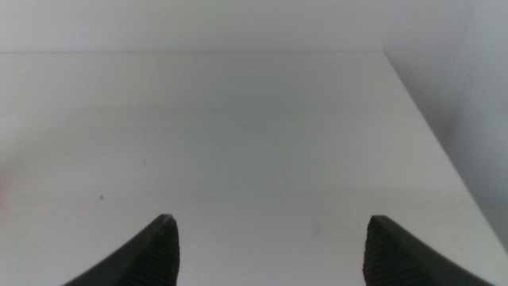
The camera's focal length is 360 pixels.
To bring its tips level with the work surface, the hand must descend 17.1 cm.
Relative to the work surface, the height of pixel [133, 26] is 3.9 cm.
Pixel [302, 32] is 3.1 cm above the work surface.
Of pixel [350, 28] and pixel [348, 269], pixel [348, 269] is lower.
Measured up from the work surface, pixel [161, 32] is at 2.9 cm.
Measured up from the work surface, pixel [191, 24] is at 4.4 cm.
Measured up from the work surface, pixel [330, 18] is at 5.4 cm.
